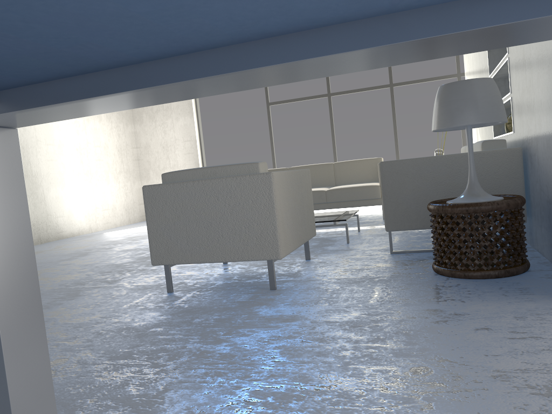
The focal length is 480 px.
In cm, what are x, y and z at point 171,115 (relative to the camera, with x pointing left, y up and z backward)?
(180, 157, -821)

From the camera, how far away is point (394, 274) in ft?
8.13

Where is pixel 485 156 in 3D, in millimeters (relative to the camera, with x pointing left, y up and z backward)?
(-1220, 296, -2778)

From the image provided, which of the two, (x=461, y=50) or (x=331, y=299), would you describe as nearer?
(x=461, y=50)

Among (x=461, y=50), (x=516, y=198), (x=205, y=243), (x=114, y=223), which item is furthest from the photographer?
(x=114, y=223)

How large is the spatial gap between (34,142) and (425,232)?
513cm

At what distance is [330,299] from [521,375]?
0.99 metres

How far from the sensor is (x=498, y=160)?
2.76m

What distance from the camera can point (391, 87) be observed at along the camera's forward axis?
23.8ft

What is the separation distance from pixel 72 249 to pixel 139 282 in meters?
2.58

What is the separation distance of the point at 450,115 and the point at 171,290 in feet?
5.53

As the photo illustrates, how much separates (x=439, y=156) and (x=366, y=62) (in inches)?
92.9

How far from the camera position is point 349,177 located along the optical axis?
18.4 ft

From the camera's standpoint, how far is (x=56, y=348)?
6.05 feet

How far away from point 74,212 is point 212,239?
16.8 feet

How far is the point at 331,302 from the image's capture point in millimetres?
2080

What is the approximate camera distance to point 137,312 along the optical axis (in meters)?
2.25

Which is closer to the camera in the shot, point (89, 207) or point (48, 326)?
point (48, 326)

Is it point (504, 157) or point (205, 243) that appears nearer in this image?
point (205, 243)

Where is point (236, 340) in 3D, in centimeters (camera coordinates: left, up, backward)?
(14, -48, -172)

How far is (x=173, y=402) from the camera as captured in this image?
1.28 m

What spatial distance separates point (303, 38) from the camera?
605 mm

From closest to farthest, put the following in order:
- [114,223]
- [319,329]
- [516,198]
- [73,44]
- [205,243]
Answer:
[73,44] < [319,329] < [516,198] < [205,243] < [114,223]
